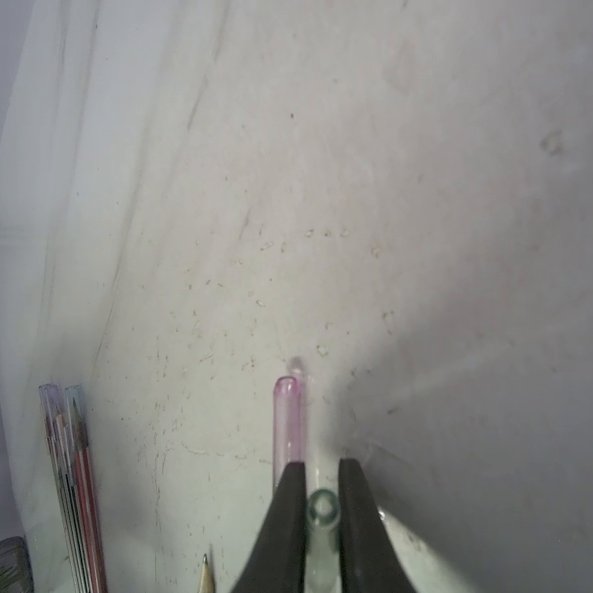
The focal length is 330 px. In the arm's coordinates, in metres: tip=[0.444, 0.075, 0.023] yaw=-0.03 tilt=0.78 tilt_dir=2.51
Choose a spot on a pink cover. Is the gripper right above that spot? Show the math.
Pink cover: at (286, 421)
Where the gripper would land: (339, 465)
Error right in the image ≈ -0.015 m
Error up in the image ≈ 0.012 m
Image right, in the arm's axes = (cos(yaw), sin(yaw)) = (cos(-0.03), sin(-0.03)) = (1.000, -0.030)
Image up, in the arm's axes = (-sin(yaw), cos(yaw)) = (0.030, 1.000)
Move = error right · image right + error up · image up = -0.015 · (1.000, -0.030) + 0.012 · (0.030, 1.000) = (-0.015, 0.012) m
Goal = tip + move = (0.444, 0.075) + (-0.015, 0.012) = (0.429, 0.087) m
Length of the move = √((-0.015)² + 0.012²) = 0.019 m
Lined up (within 0.02 m)? 0.019 < 0.02, so yes
